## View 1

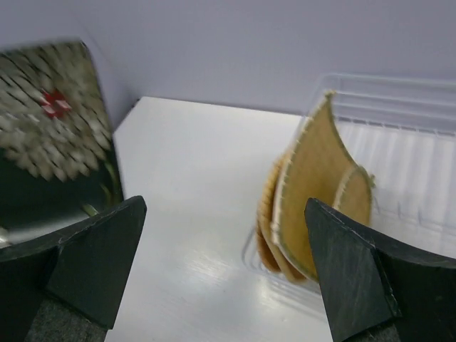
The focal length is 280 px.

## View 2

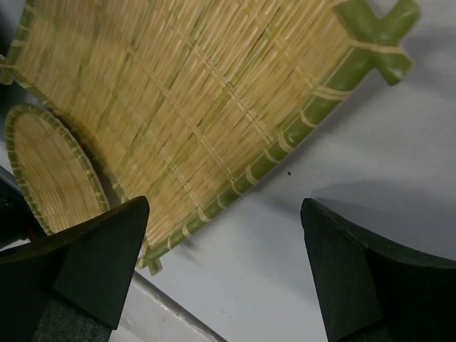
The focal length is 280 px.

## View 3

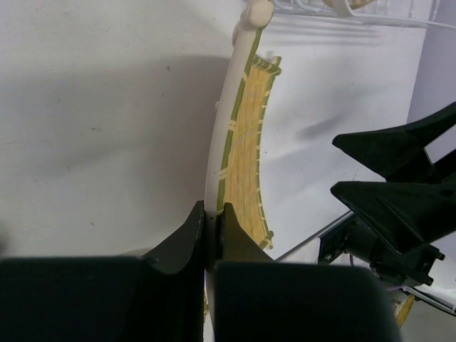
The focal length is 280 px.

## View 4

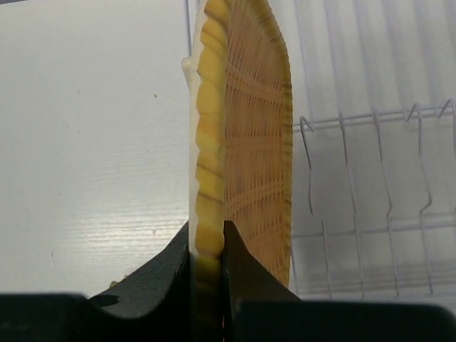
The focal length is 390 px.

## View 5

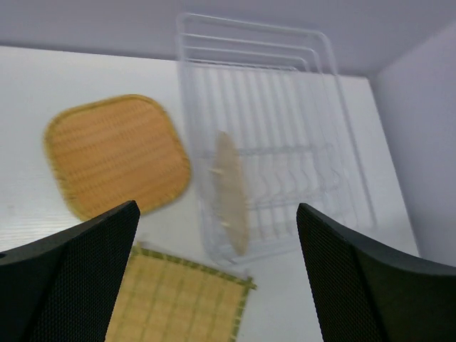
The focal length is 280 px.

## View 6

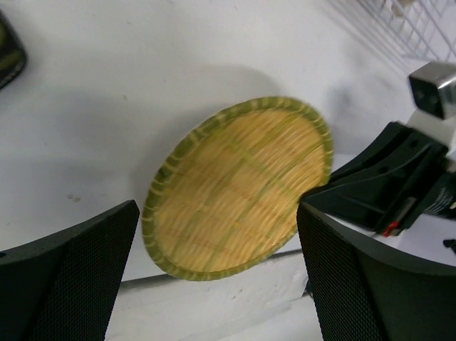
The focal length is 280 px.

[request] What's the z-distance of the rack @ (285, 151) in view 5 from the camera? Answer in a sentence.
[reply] From the look of it, the rack @ (285, 151) in view 5 is 58.1 cm from the camera.
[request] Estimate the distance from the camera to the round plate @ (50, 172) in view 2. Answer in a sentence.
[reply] In camera coordinates, the round plate @ (50, 172) in view 2 has a depth of 29.5 cm.
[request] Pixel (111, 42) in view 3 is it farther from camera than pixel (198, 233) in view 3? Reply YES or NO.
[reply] YES.
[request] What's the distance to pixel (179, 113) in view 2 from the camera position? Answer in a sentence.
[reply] From where the picture was taken, pixel (179, 113) in view 2 is about 17.1 cm away.
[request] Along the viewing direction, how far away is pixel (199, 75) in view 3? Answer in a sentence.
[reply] Relative to the camera, pixel (199, 75) in view 3 sits at a depth of 24.9 cm.
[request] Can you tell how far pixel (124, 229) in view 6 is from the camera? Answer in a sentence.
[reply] The estimated depth of pixel (124, 229) in view 6 from the camera is 13.2 cm.
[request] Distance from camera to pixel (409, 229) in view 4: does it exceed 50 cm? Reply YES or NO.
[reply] NO.
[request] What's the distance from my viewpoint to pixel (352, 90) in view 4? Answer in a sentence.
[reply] The depth of pixel (352, 90) in view 4 is 39.4 cm.
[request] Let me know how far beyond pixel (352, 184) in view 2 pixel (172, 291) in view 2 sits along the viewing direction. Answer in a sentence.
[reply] The difference in camera distance, pixel (172, 291) in view 2 minus pixel (352, 184) in view 2, is 13.0 cm.
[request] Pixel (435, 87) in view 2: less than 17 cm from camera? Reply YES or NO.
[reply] YES.
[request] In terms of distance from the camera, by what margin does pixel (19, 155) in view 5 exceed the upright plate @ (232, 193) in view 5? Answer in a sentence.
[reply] Behind the upright plate @ (232, 193) in view 5, at a greater camera distance, sits pixel (19, 155) in view 5, by 7.0 cm.
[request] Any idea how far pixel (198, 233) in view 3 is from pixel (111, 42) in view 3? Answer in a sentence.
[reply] The estimated distance from pixel (111, 42) in view 3 to pixel (198, 233) in view 3 is 16.5 cm.
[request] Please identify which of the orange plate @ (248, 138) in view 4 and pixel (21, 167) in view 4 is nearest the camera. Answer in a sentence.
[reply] In the comparison between the orange plate @ (248, 138) in view 4 and pixel (21, 167) in view 4, the closer to the camera is the orange plate @ (248, 138) in view 4.
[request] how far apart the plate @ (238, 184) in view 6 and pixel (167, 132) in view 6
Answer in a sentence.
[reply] Going straight from the plate @ (238, 184) in view 6 to pixel (167, 132) in view 6 covers 7.3 cm.
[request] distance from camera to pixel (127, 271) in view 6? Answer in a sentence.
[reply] The distance between the camera and pixel (127, 271) in view 6 comes out to 25.0 cm.
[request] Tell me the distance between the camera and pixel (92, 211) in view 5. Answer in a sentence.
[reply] Pixel (92, 211) in view 5 is at a depth of 41.4 cm.
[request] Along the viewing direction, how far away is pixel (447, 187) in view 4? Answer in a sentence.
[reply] The distance from the camera to pixel (447, 187) in view 4 is 36.5 cm.
